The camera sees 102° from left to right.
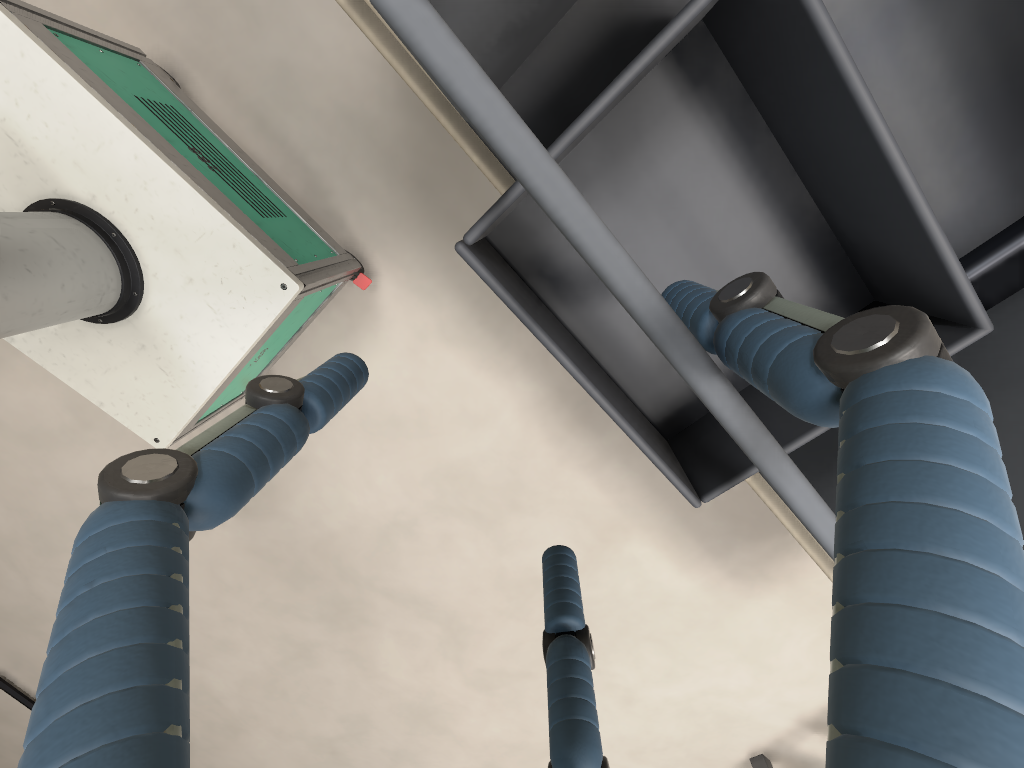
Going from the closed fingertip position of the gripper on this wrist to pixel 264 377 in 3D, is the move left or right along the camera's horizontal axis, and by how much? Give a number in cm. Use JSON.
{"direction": "left", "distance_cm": 7.9}

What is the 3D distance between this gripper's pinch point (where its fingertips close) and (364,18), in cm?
20.3

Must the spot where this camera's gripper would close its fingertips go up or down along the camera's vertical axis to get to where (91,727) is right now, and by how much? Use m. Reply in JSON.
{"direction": "down", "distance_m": 0.025}

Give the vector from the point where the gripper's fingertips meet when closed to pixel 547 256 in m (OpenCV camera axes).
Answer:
(0.009, -0.070, 0.010)

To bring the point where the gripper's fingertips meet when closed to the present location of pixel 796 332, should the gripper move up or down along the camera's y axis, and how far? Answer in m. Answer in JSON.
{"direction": "up", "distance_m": 0.025}

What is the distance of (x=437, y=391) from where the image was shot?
3.576 feet

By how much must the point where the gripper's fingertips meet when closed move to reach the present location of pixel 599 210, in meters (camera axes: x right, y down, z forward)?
(0.030, -0.086, 0.002)

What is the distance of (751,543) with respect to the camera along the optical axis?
1.237 meters

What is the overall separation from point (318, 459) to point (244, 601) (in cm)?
71.0

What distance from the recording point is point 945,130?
0.529 ft

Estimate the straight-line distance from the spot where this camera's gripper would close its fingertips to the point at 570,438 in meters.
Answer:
0.981

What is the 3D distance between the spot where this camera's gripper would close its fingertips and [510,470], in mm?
1037

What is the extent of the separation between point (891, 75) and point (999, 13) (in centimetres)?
3.6

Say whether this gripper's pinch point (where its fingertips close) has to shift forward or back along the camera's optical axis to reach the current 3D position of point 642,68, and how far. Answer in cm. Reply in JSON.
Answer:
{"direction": "back", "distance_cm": 5.4}

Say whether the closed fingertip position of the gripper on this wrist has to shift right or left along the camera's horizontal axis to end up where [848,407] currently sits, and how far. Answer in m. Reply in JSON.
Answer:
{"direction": "right", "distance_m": 0.044}

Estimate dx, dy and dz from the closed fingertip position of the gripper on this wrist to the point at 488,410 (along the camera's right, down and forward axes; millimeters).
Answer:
(-69, 56, 938)

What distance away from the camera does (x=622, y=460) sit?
3.757 ft

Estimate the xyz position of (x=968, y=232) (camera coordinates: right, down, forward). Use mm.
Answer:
(193, -64, 175)

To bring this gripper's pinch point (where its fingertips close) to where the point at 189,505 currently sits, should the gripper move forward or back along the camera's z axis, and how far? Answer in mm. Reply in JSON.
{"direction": "back", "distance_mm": 83}

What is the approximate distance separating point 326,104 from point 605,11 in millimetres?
918
